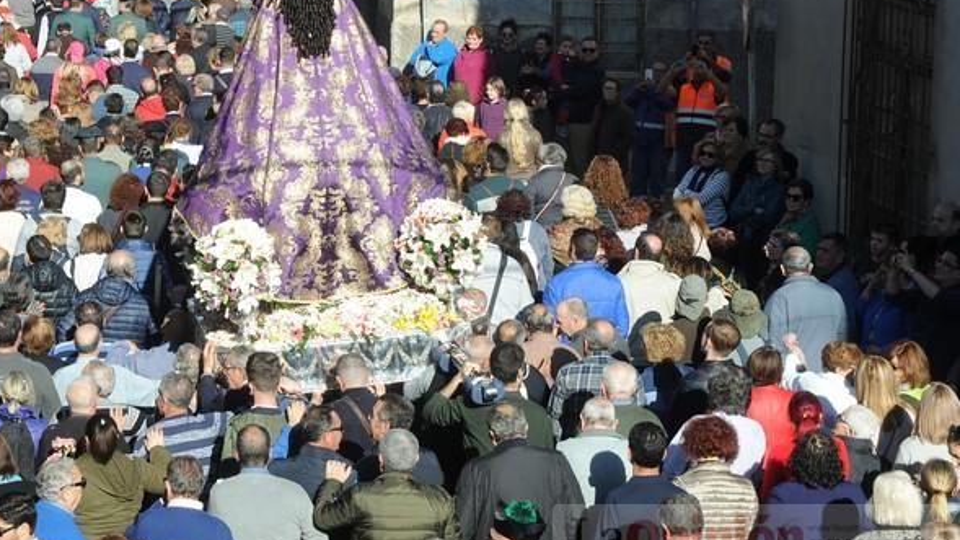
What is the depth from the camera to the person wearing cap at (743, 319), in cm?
1093.0
